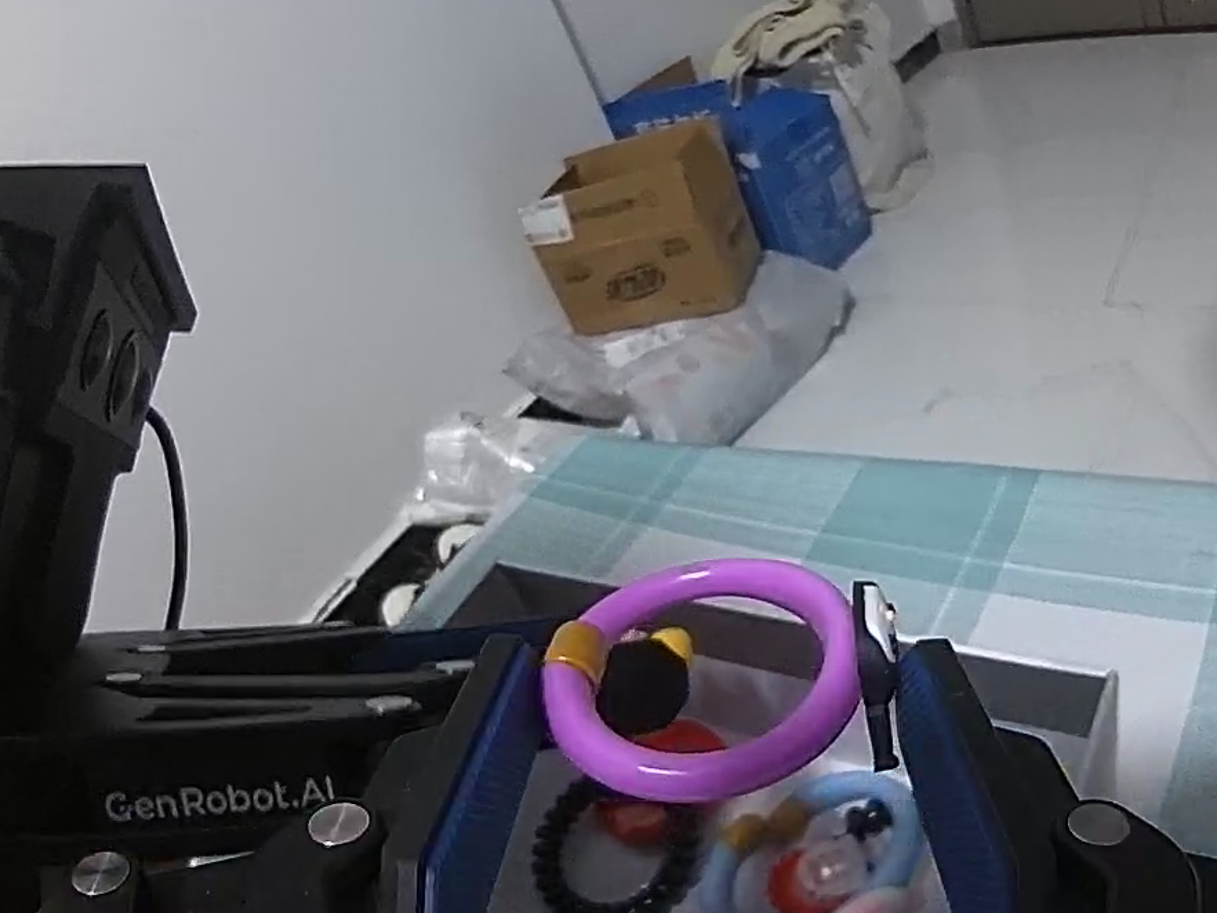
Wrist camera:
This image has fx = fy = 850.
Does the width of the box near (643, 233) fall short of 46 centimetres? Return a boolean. true
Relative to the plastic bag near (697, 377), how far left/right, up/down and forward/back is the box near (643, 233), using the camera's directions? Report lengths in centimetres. left: 7.1 centimetres / up: 18.9 centimetres / forward: 2.7 centimetres
